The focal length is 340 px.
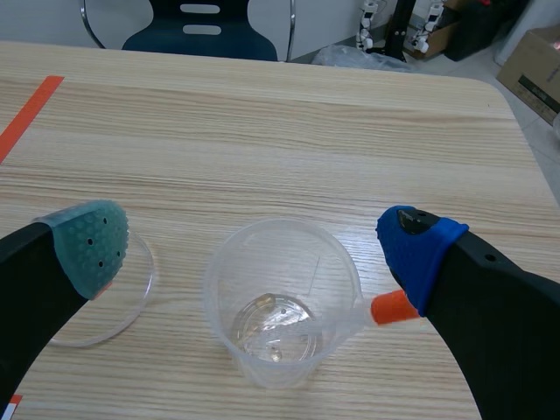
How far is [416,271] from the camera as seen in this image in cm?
10.2

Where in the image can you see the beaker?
(262, 368)

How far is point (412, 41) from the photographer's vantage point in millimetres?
1663

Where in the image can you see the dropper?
(384,309)

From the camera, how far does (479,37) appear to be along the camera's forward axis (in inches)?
70.19

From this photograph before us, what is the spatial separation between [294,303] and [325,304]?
0.077ft

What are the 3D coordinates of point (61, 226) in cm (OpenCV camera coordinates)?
(-5.7, 0.5, 8.6)

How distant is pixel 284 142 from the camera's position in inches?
13.91

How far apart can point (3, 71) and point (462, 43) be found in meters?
1.97

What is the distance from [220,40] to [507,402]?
3.494 feet

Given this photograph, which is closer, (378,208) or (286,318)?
(286,318)

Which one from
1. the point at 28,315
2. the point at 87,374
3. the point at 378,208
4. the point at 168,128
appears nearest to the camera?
the point at 28,315

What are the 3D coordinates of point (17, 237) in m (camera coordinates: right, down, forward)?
(-0.063, 0.007, 0.079)

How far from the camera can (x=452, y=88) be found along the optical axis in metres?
0.42

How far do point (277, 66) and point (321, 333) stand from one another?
0.33m

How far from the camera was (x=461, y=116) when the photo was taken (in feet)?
1.29

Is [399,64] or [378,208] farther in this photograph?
[399,64]

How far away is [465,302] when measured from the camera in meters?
0.08

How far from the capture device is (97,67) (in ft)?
1.33
